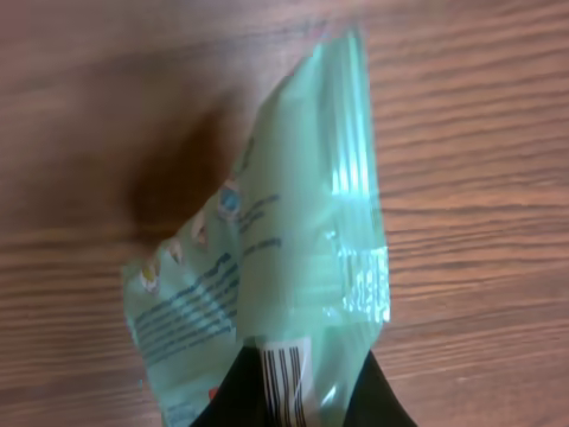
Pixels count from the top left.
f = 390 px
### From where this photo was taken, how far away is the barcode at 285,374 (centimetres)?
approximately 6.6 cm

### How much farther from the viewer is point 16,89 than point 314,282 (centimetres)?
approximately 6.9 cm

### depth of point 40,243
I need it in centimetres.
approximately 15.6 cm

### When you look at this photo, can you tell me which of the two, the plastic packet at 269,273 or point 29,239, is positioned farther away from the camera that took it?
point 29,239

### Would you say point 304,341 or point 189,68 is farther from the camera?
point 189,68

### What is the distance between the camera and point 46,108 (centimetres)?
approximately 14.3 cm

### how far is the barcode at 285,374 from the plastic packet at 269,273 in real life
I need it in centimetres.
approximately 1.8 cm

